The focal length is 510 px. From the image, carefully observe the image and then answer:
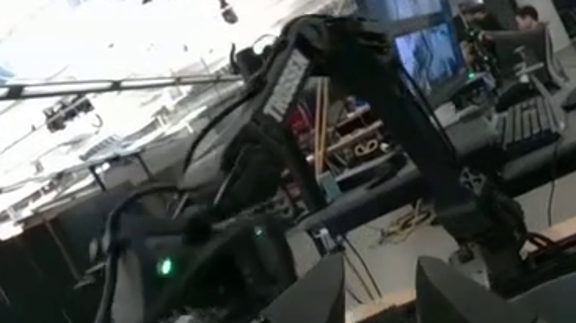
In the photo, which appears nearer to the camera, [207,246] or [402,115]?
[207,246]

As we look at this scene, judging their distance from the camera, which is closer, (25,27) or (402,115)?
(402,115)

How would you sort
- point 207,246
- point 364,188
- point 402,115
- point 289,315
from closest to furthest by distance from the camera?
point 289,315 → point 207,246 → point 402,115 → point 364,188

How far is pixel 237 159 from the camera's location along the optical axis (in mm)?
396

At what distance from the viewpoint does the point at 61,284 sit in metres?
4.82

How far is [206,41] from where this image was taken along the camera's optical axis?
4844 mm

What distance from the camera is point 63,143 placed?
4.99 meters

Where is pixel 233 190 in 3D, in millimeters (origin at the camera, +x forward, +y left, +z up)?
(387, 40, -22)

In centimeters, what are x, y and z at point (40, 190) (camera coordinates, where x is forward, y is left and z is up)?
(493.8, 230.1, -27.9)

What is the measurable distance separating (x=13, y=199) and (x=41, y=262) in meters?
0.64

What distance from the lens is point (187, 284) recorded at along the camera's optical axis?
0.34 meters

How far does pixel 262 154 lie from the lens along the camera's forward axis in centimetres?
40.7

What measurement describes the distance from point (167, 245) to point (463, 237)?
0.43 meters

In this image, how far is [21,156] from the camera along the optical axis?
493.4 centimetres

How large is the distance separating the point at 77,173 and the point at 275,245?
502.5cm

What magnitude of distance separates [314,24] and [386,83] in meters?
0.11

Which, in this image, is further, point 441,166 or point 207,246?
point 441,166

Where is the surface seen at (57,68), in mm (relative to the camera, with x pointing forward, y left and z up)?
(4401, 1888, 763)

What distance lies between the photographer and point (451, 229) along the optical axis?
2.103ft

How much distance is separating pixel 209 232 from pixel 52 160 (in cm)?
508.0

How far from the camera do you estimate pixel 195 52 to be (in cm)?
485.5

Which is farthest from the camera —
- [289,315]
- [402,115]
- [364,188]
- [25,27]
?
[25,27]

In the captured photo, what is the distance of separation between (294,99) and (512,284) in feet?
1.27
